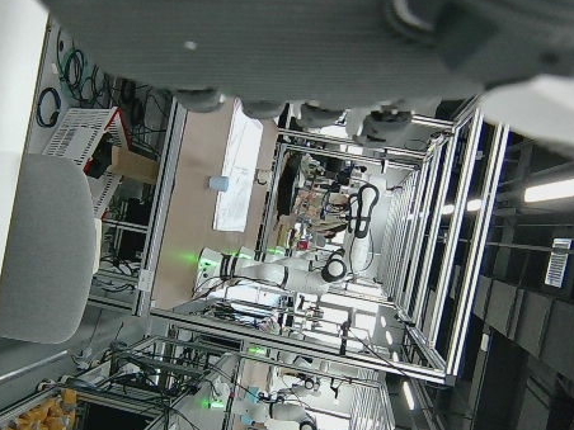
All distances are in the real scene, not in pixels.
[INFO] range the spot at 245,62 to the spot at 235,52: 0.3 cm
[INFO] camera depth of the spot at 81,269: 116.8 cm
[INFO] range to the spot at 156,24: 10.2 cm
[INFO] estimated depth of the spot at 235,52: 10.7 cm
